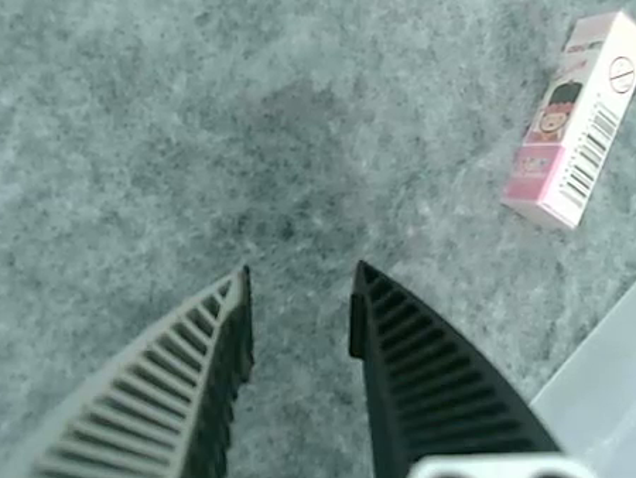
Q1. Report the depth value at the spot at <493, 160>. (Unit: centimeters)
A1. 20.2 centimeters.

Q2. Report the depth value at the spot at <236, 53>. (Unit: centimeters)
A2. 16.2 centimeters.

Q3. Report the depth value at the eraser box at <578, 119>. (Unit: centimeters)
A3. 19.7 centimeters.

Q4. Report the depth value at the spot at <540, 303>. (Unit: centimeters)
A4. 21.5 centimeters.

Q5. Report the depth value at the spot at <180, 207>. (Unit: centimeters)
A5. 15.7 centimeters.

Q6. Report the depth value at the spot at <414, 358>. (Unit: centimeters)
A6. 11.0 centimeters.

